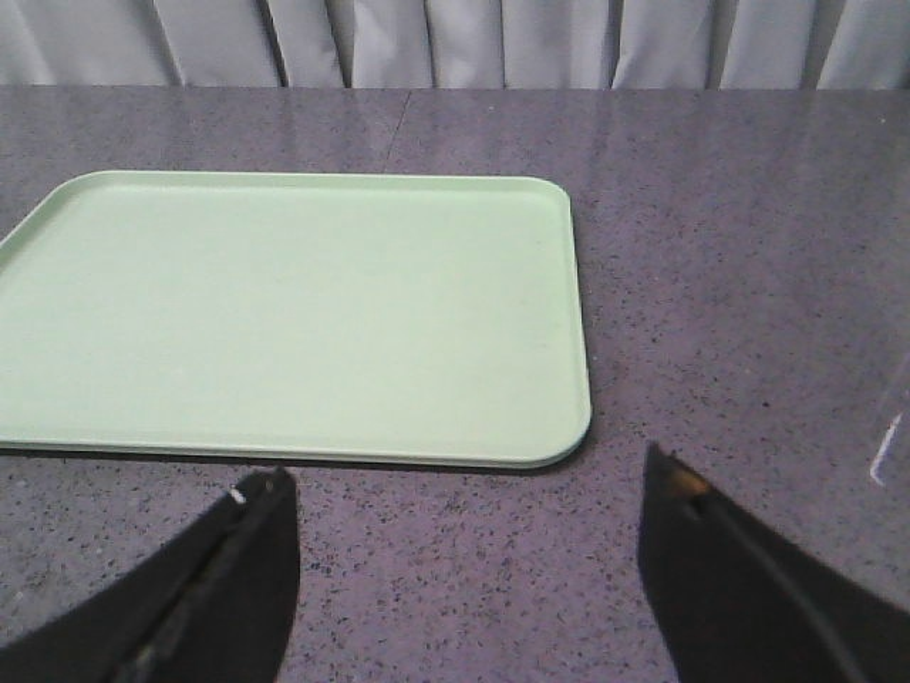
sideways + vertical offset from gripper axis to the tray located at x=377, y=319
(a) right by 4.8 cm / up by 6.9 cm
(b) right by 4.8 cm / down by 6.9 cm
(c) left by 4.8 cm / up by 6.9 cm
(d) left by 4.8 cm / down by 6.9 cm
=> d
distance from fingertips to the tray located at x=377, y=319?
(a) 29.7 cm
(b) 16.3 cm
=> a
